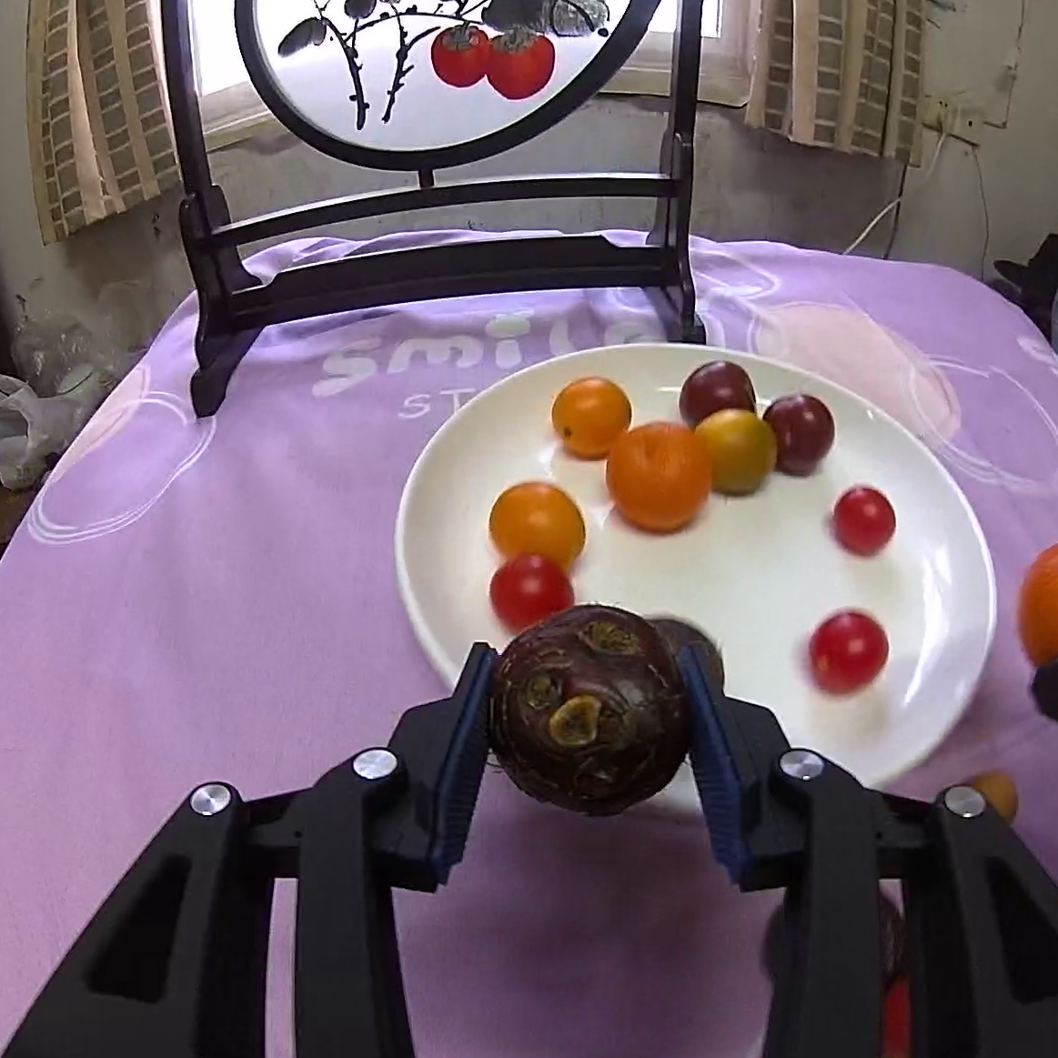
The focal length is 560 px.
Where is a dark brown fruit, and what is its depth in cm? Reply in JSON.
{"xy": [586, 709], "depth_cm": 9.8}
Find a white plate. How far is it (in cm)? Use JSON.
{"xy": [758, 569], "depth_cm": 23.3}
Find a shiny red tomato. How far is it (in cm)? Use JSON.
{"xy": [864, 519], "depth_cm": 22.5}
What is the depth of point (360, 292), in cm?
35.8
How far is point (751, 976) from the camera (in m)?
0.126
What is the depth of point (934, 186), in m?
0.839
